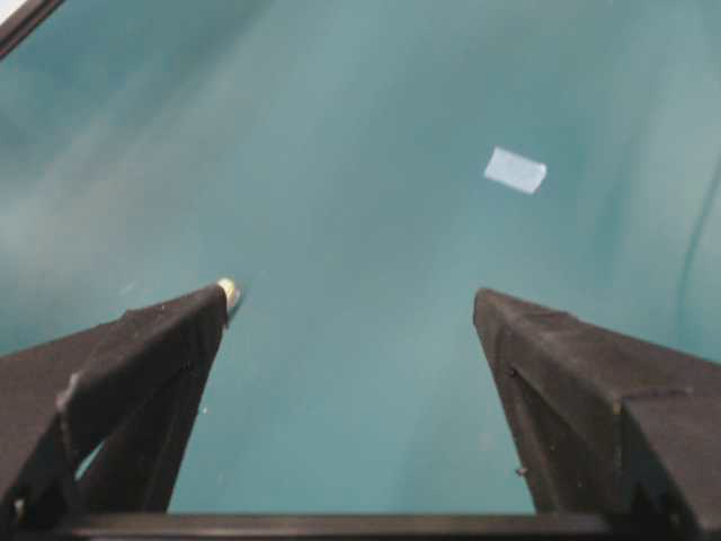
hey which is further back, point (x=582, y=308) or point (x=590, y=68)
point (x=590, y=68)
hey which is further back, point (x=168, y=410) or point (x=62, y=313)
point (x=62, y=313)
hey which is further back, point (x=554, y=357) or point (x=35, y=61)
point (x=35, y=61)
